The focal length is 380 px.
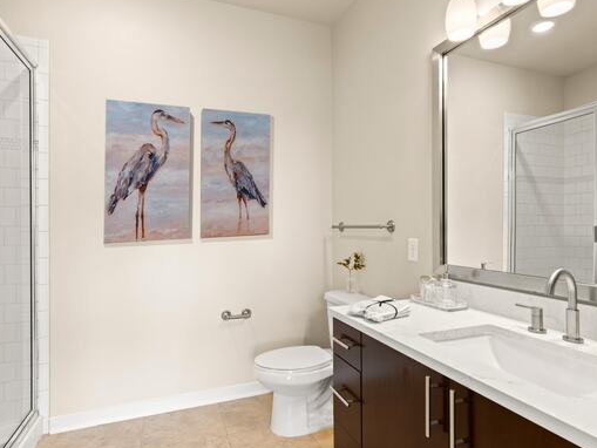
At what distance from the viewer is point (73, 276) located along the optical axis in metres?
2.17

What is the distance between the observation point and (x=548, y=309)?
1.25 m

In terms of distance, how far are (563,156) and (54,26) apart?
2545mm

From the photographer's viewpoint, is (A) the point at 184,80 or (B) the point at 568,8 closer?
(B) the point at 568,8

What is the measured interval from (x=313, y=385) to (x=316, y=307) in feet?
2.50

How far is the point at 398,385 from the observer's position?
1182 mm

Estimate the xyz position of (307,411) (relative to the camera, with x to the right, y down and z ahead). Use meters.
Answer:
(0.05, 1.03, 2.09)

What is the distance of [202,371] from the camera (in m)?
2.43

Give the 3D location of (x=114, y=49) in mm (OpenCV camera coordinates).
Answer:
(-1078, -1020, 2242)

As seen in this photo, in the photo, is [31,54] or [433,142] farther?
[31,54]

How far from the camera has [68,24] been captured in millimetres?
2154

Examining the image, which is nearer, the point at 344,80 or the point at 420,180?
the point at 420,180

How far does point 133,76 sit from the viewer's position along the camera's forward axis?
89.7 inches

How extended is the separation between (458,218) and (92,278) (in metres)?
1.99

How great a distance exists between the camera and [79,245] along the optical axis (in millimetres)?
2173

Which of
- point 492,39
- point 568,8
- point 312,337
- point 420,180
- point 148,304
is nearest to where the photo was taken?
point 568,8

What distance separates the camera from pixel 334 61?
2.75m

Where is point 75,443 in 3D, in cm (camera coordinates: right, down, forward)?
(-117, 116, 200)

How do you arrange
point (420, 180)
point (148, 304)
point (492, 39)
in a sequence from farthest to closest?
1. point (148, 304)
2. point (420, 180)
3. point (492, 39)

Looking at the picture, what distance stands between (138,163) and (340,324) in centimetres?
152

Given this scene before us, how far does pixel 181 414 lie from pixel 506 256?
2.01 meters

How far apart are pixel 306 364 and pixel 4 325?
1.49 m

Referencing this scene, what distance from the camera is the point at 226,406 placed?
2.39 metres
